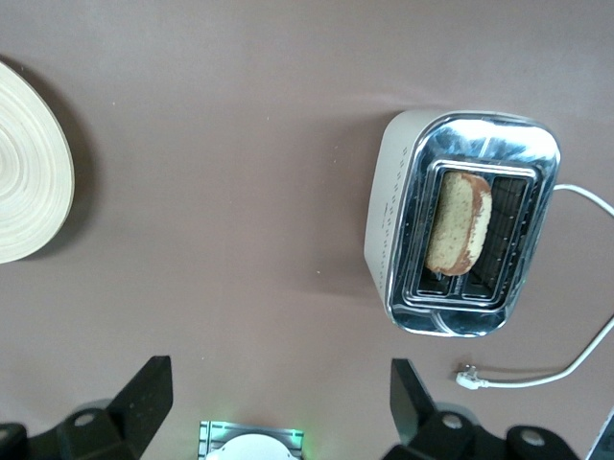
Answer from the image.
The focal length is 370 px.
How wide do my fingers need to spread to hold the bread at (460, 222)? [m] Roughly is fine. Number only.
0.06
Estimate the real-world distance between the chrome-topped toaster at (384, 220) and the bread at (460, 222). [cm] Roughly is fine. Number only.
11
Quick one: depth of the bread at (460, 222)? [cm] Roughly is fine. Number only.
36
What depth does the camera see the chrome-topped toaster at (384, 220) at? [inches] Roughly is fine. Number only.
18
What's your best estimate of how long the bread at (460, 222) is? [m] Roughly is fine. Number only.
0.10
